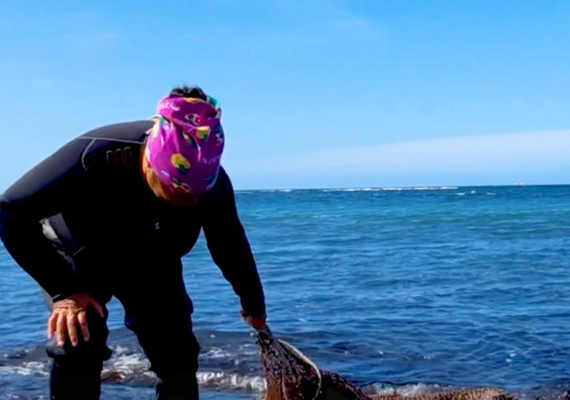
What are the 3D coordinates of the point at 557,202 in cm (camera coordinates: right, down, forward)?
(1888, 18, 5319)

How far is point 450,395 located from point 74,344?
11.3 ft

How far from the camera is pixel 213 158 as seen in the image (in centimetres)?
344

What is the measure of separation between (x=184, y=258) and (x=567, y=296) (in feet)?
39.1

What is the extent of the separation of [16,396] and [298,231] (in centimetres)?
2313

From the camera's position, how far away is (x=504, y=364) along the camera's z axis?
7.52m

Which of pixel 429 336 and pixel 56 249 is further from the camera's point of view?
pixel 429 336

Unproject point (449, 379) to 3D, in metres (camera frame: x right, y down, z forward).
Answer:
(1.52, 1.66, 7.15)

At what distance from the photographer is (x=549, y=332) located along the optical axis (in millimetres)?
8827

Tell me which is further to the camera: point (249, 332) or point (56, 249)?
point (249, 332)

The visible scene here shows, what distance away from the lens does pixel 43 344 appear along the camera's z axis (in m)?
9.02

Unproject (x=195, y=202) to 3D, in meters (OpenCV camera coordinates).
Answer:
(-0.41, 0.01, 3.65)

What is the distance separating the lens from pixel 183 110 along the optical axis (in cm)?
341

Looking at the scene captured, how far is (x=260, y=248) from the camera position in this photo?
73.0 feet

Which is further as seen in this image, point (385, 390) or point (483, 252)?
point (483, 252)

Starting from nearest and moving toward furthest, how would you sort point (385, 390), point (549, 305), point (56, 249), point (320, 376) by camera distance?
point (56, 249), point (320, 376), point (385, 390), point (549, 305)

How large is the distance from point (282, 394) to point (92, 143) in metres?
2.23

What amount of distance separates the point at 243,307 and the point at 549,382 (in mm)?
3712

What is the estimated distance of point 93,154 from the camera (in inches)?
140

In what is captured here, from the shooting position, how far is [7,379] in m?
7.38

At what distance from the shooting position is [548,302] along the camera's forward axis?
10.9 m

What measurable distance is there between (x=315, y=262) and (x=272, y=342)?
1295 cm

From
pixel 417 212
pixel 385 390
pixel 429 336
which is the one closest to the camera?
pixel 385 390
